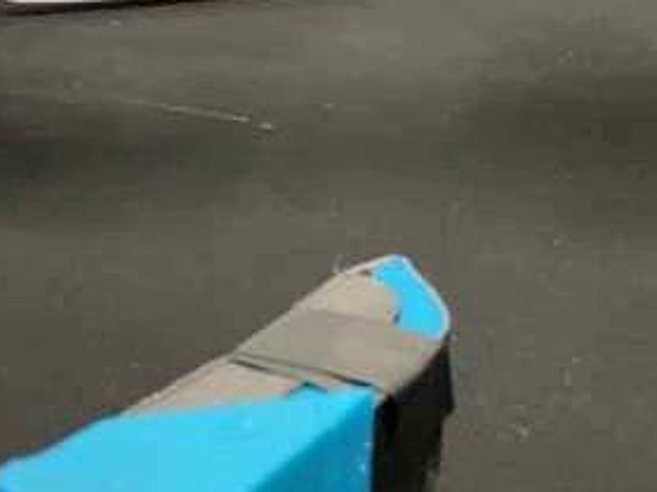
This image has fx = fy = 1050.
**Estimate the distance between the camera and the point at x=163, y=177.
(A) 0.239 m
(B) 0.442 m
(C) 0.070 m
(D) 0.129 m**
B

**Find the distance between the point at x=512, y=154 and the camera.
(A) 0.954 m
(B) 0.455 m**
B

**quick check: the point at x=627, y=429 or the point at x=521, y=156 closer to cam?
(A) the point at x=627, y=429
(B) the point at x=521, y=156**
A

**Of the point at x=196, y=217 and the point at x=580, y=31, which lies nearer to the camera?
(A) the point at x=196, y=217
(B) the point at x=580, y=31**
A

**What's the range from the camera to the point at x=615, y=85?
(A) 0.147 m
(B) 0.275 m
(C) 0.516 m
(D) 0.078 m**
C

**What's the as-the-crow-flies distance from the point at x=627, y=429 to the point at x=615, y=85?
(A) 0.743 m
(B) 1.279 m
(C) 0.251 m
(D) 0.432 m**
C

